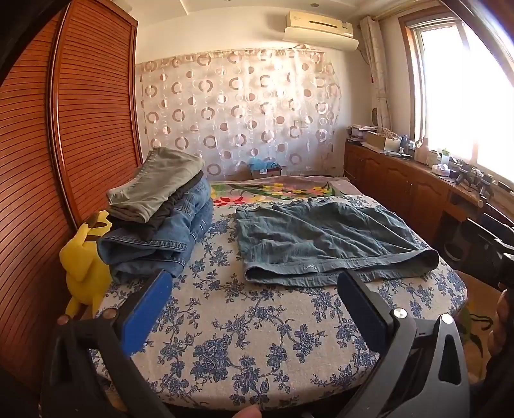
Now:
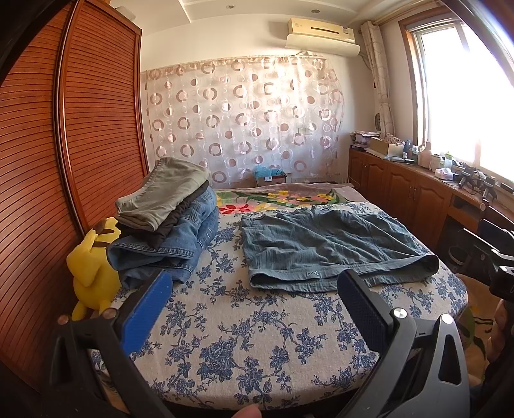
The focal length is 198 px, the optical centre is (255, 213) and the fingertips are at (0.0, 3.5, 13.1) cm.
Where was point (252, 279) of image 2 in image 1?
[247, 273]
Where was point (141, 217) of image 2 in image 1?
[132, 209]
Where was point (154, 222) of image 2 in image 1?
[145, 214]
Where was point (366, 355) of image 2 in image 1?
[367, 353]
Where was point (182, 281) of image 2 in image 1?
[175, 275]
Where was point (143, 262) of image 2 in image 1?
[134, 256]
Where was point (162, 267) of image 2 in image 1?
[153, 260]
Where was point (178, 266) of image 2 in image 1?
[170, 260]
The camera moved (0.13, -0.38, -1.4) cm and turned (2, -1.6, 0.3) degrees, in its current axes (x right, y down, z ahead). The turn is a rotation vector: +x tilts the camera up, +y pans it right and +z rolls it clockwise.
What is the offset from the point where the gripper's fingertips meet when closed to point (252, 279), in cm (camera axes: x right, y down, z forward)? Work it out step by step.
Match in image 1: (247, 273)
Lens distortion: small
Corrected for the turn = (247, 273) rotated by (-2, 1.6, -0.3) degrees = (253, 281)
Parallax in y = 281 - 279 = 2 px, too small to triangulate
Depth ≈ 31.4 cm
Right of the camera ≈ -0.5 cm
Down from the camera ≈ 10.9 cm
Offset = (right, down, depth) - fingertips = (-0.5, 10.9, 31.4) - (0.0, 3.5, 13.1) = (-0.5, 7.4, 18.3) cm
Between the fingers? no
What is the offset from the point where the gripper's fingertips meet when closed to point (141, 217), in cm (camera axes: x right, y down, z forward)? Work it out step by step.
Match in image 1: (132, 209)
Lens distortion: too large to triangulate
Depth ≈ 29.1 cm
Right of the camera ≈ -19.0 cm
Down from the camera ≈ 0.7 cm
Offset = (right, down, depth) - fingertips = (-19.0, 0.7, 29.1) - (0.0, 3.5, 13.1) = (-19.0, -2.8, 16.0) cm
Between the fingers? no
